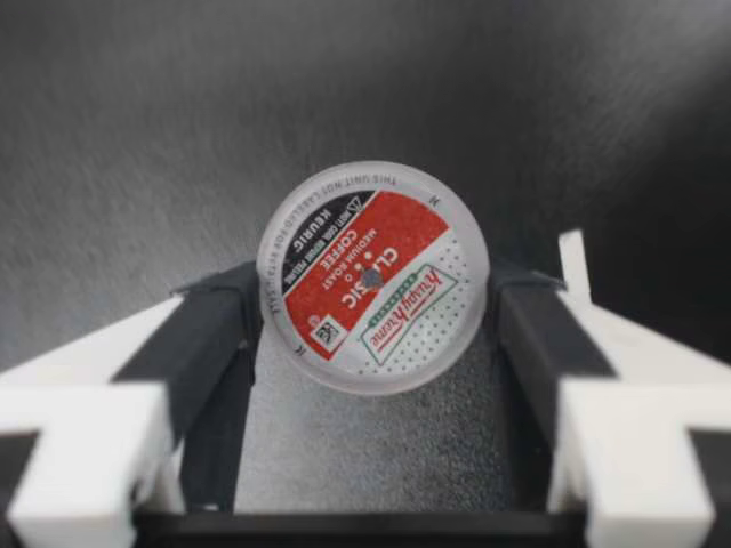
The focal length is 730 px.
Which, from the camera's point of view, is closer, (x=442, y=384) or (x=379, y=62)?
(x=442, y=384)

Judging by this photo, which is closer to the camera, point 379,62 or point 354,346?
point 354,346

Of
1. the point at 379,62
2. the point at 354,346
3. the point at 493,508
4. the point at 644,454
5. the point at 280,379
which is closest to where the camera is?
the point at 644,454

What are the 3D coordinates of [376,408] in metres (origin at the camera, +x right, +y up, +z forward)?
(0.006, -0.050, 0.292)

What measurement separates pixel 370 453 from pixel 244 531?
228 millimetres

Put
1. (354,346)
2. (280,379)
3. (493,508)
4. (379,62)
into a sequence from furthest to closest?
(379,62) > (280,379) > (493,508) > (354,346)

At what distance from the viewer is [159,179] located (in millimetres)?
352

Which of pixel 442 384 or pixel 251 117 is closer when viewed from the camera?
pixel 442 384

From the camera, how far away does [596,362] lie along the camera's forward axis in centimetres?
7.5

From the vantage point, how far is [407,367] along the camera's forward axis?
0.12 metres

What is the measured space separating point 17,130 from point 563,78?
0.28 metres

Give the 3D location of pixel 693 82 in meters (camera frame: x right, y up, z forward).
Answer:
(0.142, 0.086, 0.310)

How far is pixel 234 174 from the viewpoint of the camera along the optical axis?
1.127 feet

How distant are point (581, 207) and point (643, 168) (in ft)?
0.10

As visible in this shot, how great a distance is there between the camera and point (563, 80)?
32.4 cm

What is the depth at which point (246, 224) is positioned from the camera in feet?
1.09

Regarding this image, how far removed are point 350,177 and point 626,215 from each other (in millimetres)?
207

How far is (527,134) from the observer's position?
1.046ft

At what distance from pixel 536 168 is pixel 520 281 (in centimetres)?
21.7

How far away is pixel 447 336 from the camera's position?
0.395 feet

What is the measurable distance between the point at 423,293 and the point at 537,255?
0.19 metres

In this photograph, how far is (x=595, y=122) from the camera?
31.4 cm

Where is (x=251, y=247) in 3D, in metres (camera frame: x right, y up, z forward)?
(-0.050, 0.017, 0.328)
